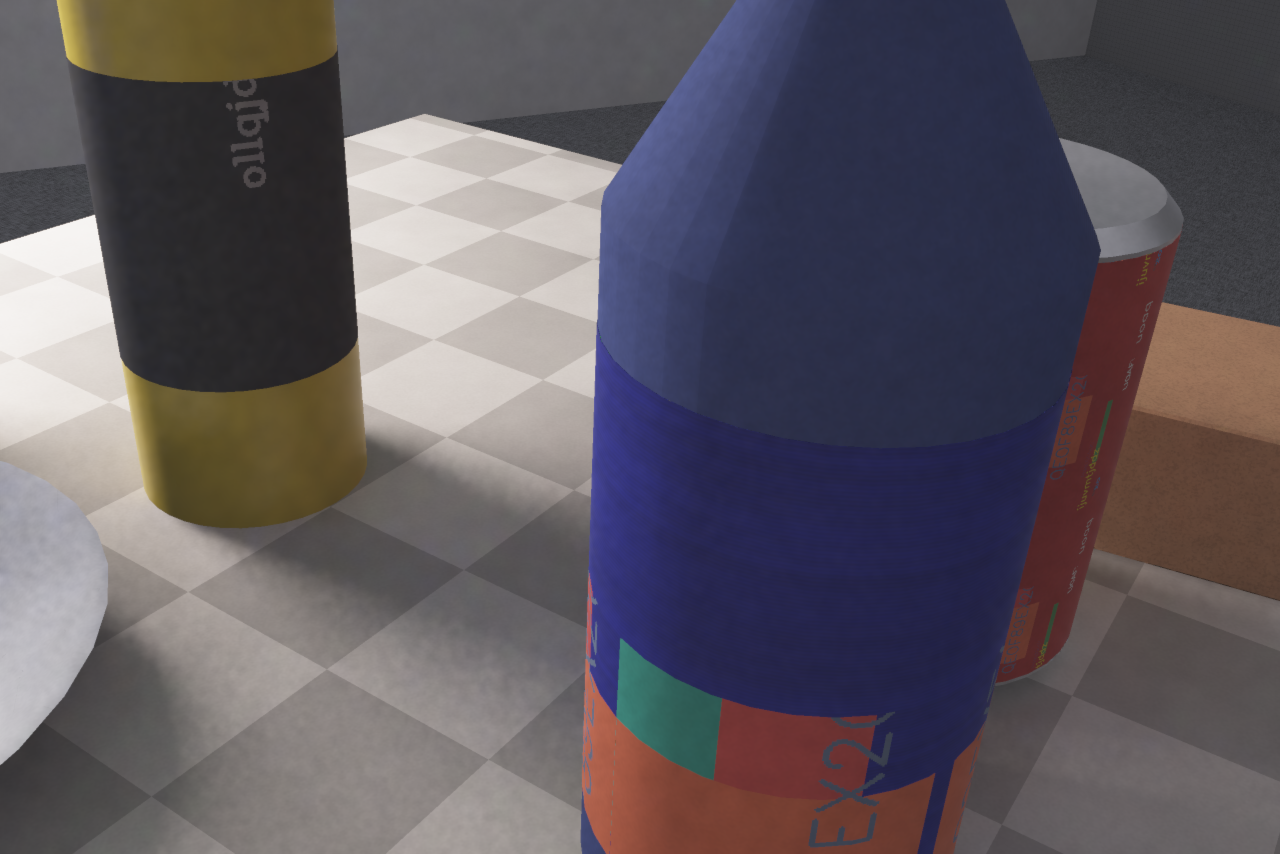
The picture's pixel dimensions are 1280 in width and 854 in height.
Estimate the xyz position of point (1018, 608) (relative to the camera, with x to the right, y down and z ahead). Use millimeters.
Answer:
(81, 39, 267)

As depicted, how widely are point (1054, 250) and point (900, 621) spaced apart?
54mm

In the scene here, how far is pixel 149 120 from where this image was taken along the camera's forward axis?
270mm

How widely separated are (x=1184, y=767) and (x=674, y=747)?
0.134m

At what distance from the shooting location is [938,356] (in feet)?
0.498

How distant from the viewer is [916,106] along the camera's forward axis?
14.9 centimetres

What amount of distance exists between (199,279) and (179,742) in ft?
0.341

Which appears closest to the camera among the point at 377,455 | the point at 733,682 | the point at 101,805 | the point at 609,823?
the point at 733,682

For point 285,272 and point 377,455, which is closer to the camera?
point 285,272

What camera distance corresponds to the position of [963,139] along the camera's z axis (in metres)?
0.150

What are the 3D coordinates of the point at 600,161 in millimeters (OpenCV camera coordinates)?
(-19, -127, 598)

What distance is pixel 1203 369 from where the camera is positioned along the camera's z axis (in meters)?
0.331

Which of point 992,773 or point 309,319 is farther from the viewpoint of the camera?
point 309,319

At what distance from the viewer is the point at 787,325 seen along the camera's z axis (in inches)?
5.95

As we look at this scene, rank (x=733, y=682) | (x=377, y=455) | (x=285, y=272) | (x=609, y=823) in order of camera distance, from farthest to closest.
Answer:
(x=377, y=455)
(x=285, y=272)
(x=609, y=823)
(x=733, y=682)

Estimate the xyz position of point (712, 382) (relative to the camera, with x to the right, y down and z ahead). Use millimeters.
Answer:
(9, -6, 160)

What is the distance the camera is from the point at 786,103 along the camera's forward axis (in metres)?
0.152

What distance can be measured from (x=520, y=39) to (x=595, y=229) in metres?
2.703

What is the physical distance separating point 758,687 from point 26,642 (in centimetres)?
16.7

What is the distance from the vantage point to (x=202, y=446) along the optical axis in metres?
0.311

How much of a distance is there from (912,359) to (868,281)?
0.011 m

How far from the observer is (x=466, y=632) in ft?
0.957
